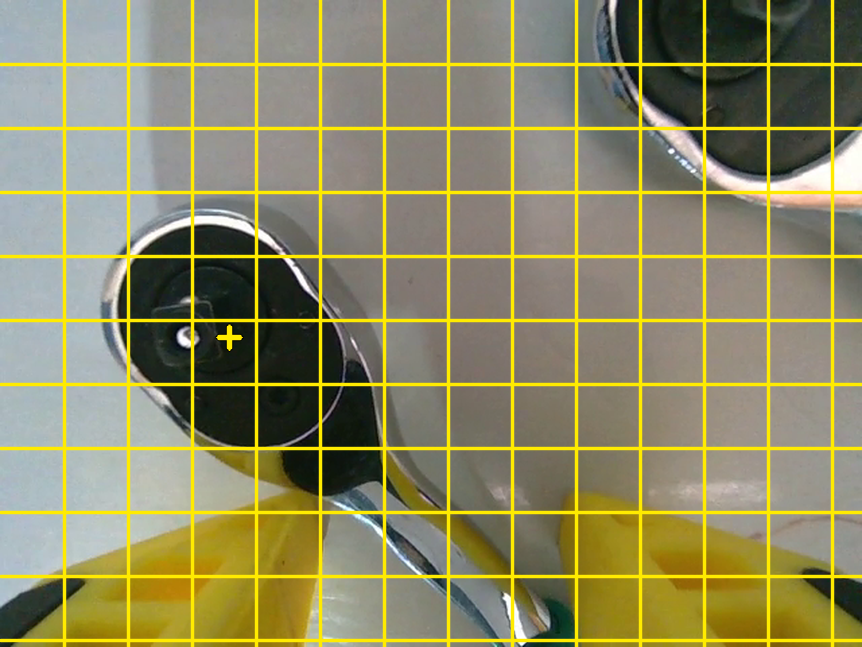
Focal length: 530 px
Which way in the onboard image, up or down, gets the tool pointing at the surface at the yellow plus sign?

up

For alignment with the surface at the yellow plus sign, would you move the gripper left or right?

left

